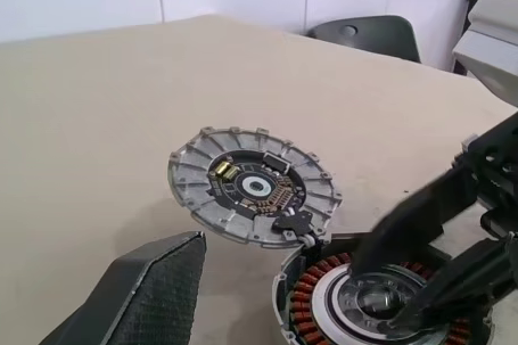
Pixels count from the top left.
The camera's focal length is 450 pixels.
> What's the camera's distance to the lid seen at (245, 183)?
23.1 cm
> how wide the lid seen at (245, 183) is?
8.5 cm
